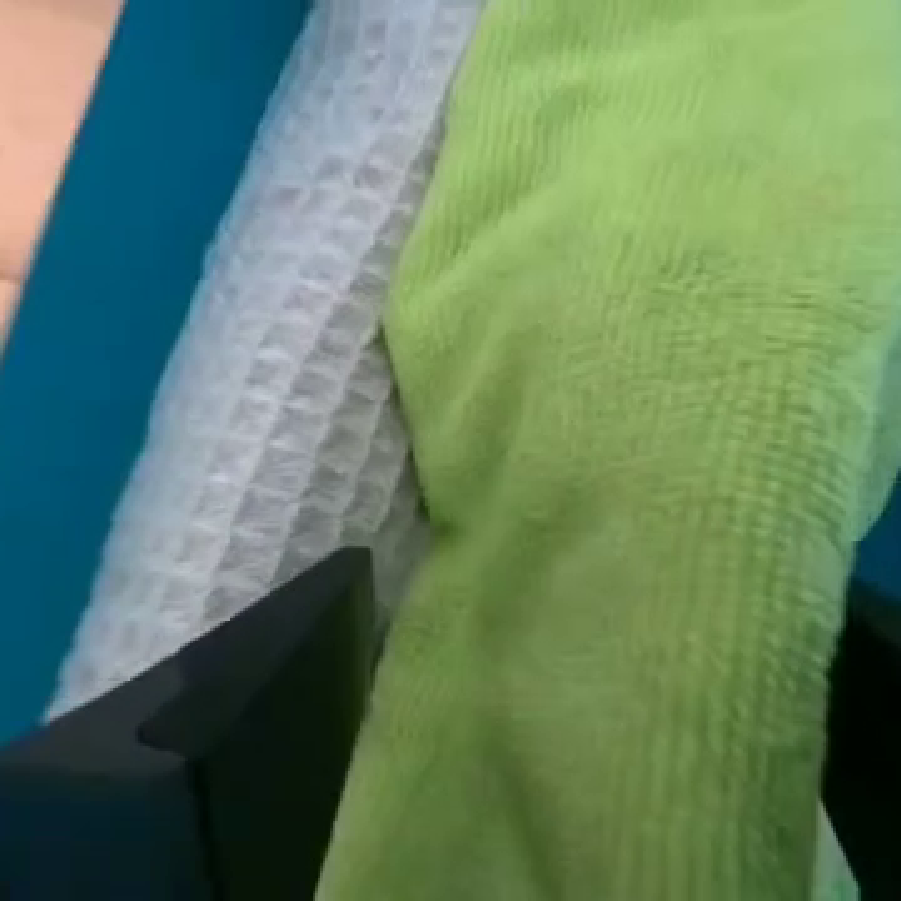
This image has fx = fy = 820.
<question>Up-down offset from the TCP line to the light grey waffle-textured towel near column 299, row 426, per the wrist camera, in cm?</question>
<answer>Up 2.0cm.</answer>
<question>Is the light grey waffle-textured towel near column 299, row 426 left or right of the robot hand?</question>
<answer>Left.</answer>
<question>Determine if the end effector, advanced 2cm along its pointing direction, would still be short of the light grey waffle-textured towel near column 299, row 426. Yes or no?</question>
<answer>No.</answer>
